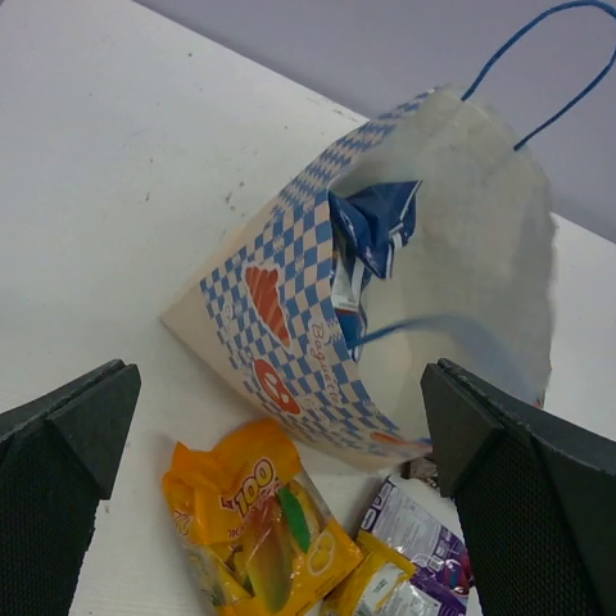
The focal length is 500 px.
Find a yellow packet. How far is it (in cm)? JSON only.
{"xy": [270, 551], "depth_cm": 39.5}
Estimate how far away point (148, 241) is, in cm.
52.7
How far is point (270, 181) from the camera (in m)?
0.623
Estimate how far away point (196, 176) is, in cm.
58.0
